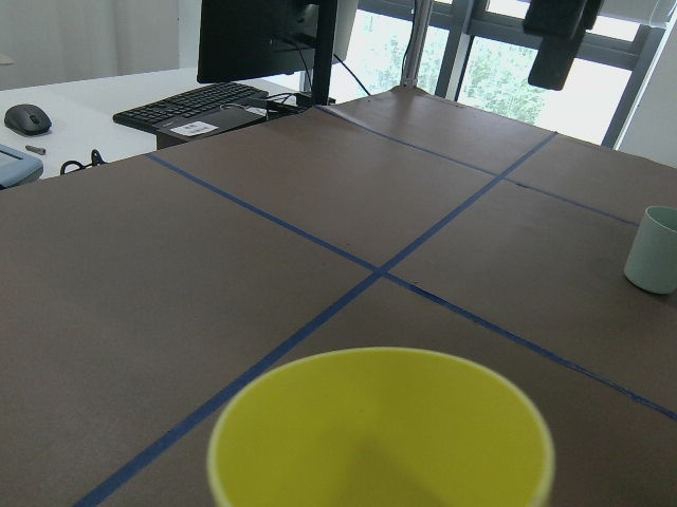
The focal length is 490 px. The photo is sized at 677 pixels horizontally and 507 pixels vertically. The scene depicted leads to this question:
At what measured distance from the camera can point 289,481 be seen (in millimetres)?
128

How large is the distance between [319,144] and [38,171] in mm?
449

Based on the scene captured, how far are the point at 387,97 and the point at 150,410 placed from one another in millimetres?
963

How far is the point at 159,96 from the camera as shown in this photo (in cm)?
122.1

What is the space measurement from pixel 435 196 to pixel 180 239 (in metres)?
0.37

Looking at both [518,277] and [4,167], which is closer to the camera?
[518,277]

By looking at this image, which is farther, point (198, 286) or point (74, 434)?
point (198, 286)

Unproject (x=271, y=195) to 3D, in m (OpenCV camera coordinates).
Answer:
(-0.089, -0.079, 0.647)

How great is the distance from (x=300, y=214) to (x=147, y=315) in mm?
246

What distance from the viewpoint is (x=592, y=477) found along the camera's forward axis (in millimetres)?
348

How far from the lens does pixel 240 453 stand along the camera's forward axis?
0.389 feet

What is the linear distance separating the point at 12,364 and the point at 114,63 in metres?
2.26

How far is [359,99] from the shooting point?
109.2cm

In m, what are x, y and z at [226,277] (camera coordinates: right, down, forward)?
(-0.111, 0.022, 0.487)

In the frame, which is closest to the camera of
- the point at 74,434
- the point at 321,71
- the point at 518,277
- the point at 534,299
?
the point at 74,434

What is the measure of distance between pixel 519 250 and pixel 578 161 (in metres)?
0.45

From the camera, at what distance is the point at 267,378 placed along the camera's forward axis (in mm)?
131

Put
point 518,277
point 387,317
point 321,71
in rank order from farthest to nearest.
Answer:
1. point 321,71
2. point 518,277
3. point 387,317

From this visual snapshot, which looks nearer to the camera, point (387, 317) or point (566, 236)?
point (387, 317)

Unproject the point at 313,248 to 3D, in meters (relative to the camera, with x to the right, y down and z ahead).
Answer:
(-0.028, -0.008, 0.552)

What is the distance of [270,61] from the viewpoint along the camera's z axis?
1024 millimetres

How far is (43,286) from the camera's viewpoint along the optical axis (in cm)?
43.8

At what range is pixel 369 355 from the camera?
0.14 m
